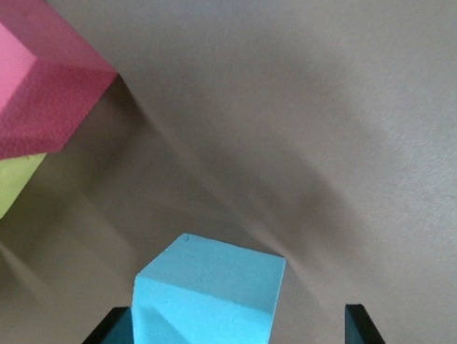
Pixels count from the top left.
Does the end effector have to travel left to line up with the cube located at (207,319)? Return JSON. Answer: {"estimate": true}
